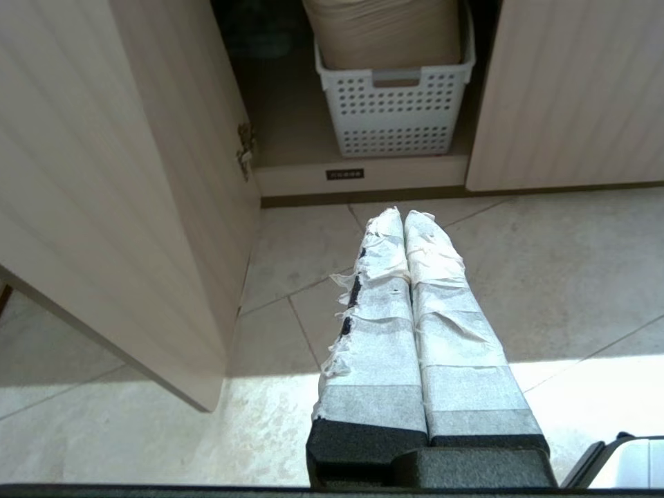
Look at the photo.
Check: the spot at pixel (274, 93) nearer than 60 centimeters to camera? Format: JSON
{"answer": false}
What's the range from the camera to the spot at pixel (189, 104) in cm? Format: JSON
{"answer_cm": 60.4}
Taking 90 centimeters as the threshold, is the spot at pixel (131, 125) beyond it from the camera? Format: JSON
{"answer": false}
The spot at pixel (577, 286) or the spot at pixel (189, 72): which one is farther away from the camera? Format: JSON
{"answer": "spot at pixel (577, 286)"}
Judging from the image, how far is the spot at pixel (211, 171) from the spot at pixel (189, 104) in cm? Format: JSON
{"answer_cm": 10.4}
Give me the depth of the spot at pixel (479, 131). Give it in cm. Format: JSON
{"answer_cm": 73.1}
For this image, determine the depth of the spot at pixel (211, 171). Give it in cm. Format: JSON
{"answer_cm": 67.5}
